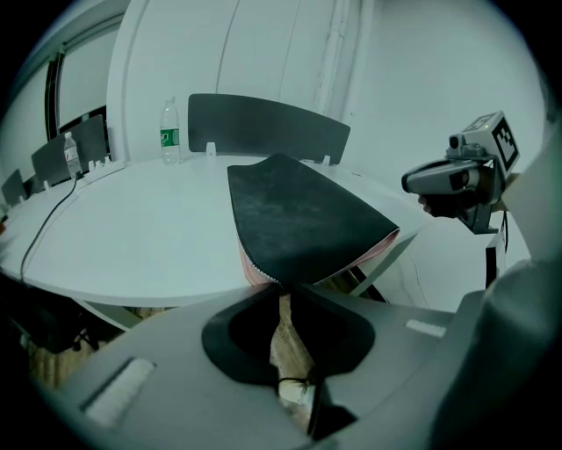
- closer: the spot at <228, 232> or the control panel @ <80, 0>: Not in view.
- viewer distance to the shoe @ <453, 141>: Not in view.
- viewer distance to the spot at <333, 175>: 540 millimetres.
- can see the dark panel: Yes.
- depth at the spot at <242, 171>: 334 millimetres.
